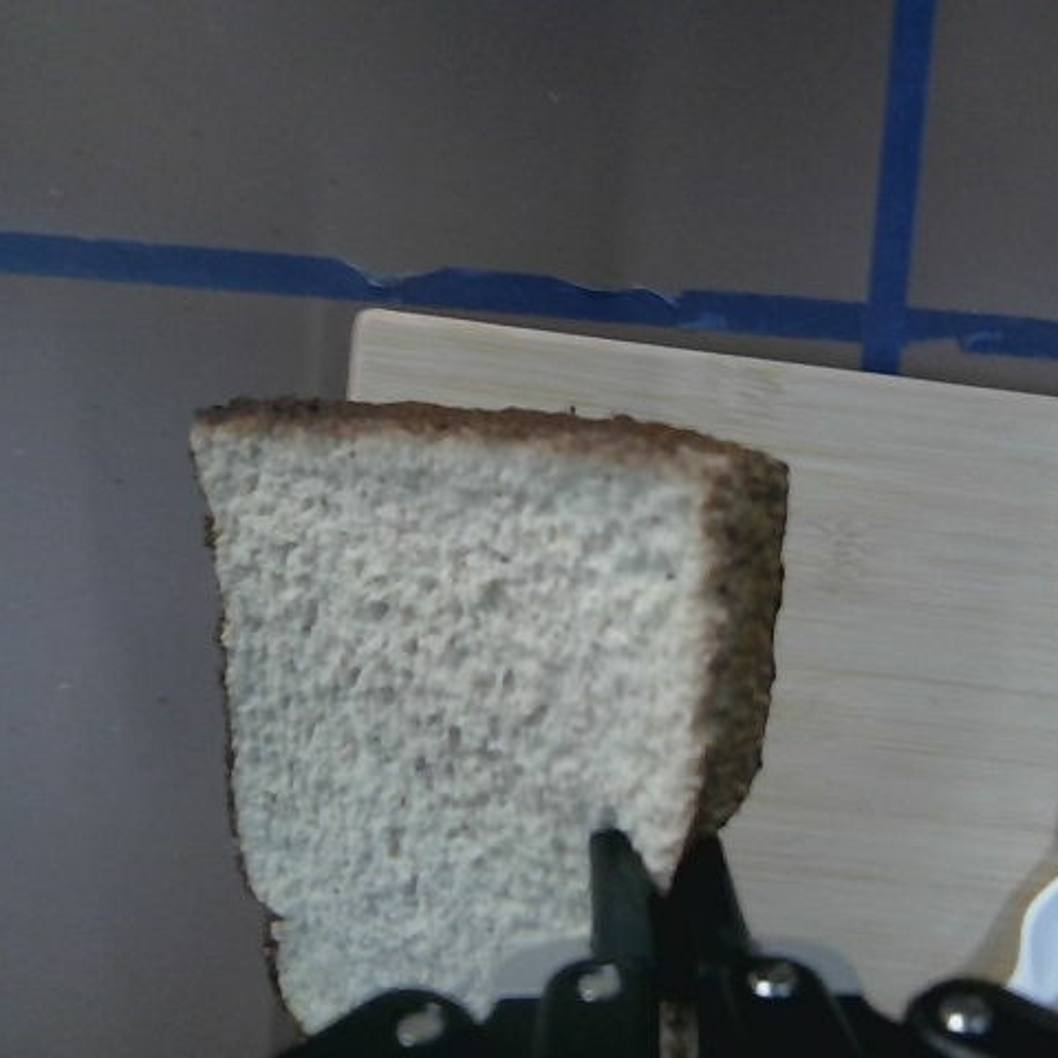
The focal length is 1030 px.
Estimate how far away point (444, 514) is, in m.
0.161
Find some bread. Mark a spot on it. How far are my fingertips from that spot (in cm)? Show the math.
Where the fingertips would meet: pixel (655, 898), depth ≈ 16.0 cm
Bread: pixel (499, 618), depth ≈ 15.9 cm
Ahead = object depth − fingertip depth = 15.9 − 16.0 = -0.1 cm
Right of the fingertips ≈ -2.4 cm
Down from the fingertips ≈ -4.4 cm
Total distance = √(ahead² + right² + down²) = √((-0.1)² + (-2.4)² + (-4.4)²) = 5.0 cm
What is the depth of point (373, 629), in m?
0.174
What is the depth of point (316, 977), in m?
0.204
